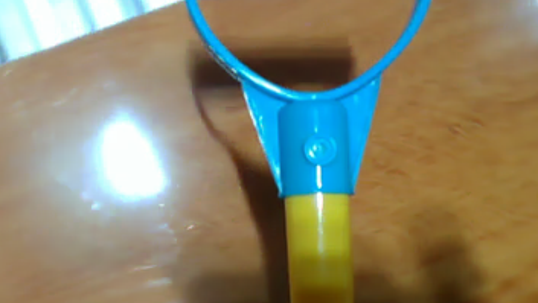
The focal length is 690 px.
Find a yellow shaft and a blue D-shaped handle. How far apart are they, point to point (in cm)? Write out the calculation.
Yellow shaft: at (317, 212), depth ≈ 16.9 cm
Blue D-shaped handle: at (317, 157), depth ≈ 16.9 cm
Offset across the image ≈ 1.3 cm
Depth offset = 16.9 − 16.9 = 0.0 cm
Distance = √(offset across the image² + depth offset²) = √(1.3² + 0.0²) = 1.3 cm
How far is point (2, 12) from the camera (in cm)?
33.1
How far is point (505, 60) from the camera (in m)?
0.348
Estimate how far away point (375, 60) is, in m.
0.343
